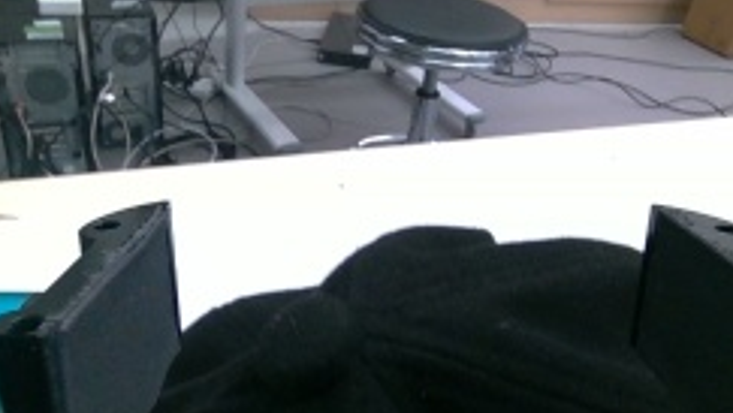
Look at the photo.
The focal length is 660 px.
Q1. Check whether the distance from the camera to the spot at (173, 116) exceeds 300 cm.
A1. Nope.

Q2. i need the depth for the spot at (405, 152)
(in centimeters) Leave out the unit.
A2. 44.1

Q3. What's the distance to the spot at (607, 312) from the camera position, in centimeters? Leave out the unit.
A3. 14.7

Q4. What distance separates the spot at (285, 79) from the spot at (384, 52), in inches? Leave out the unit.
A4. 38.5

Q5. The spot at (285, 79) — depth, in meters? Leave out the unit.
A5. 2.043

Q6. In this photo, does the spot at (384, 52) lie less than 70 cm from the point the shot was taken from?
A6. Nope.

